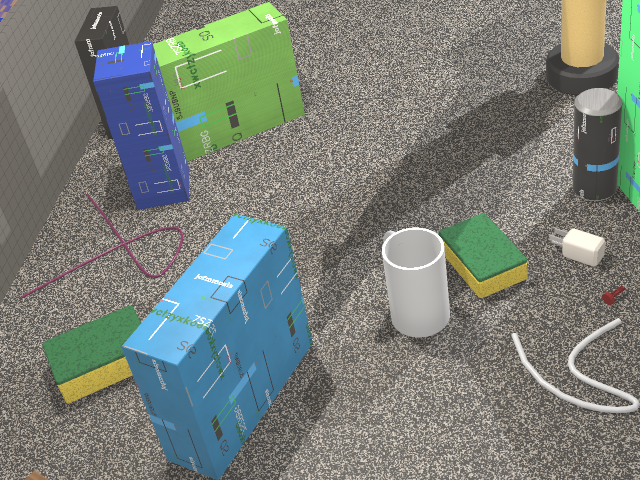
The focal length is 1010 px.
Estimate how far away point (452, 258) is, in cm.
117.2
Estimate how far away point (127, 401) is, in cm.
110.1
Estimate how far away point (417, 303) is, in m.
1.07
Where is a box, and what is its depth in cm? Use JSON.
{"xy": [221, 344], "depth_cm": 95.0}
